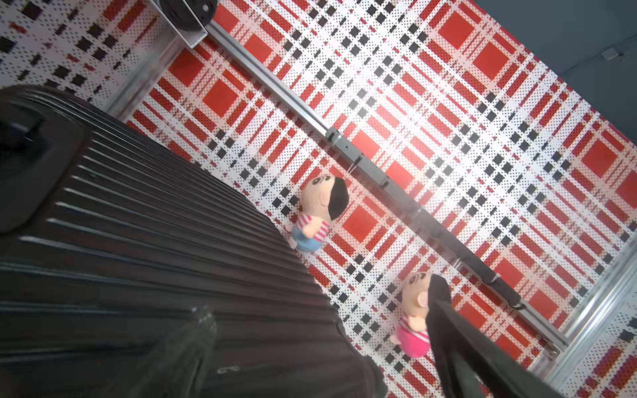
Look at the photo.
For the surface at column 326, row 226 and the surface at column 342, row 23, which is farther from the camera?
surface at column 342, row 23
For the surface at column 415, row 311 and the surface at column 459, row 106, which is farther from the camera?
surface at column 459, row 106
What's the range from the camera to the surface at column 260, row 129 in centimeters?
58.7
